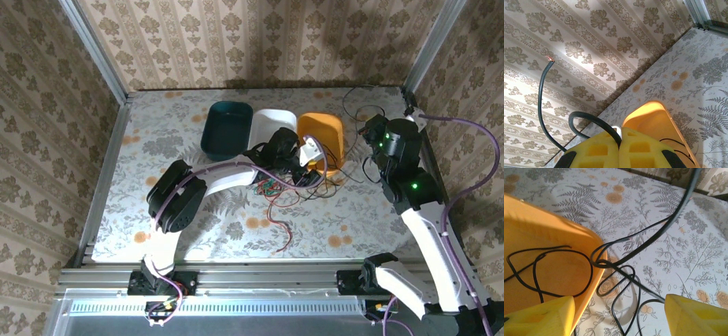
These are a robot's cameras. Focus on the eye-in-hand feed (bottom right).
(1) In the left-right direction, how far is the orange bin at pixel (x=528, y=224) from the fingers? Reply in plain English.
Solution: Should be 15cm to the left.
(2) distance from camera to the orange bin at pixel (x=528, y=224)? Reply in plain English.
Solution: I'd estimate 23cm.
